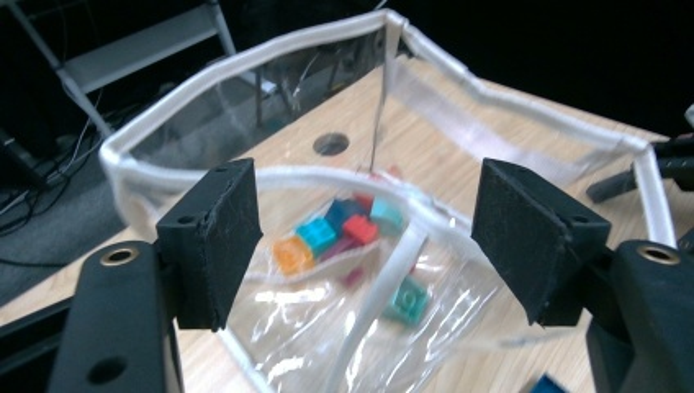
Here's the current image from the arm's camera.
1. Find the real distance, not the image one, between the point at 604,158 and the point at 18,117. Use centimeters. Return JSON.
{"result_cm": 213.8}
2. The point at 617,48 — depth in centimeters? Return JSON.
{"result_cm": 91.4}
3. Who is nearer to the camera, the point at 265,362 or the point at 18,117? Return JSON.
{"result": "point at 265,362"}
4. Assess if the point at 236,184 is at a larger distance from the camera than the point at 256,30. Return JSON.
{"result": false}
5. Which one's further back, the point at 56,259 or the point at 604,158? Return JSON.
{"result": "point at 56,259"}
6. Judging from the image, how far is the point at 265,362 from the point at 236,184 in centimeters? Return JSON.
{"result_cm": 25.1}
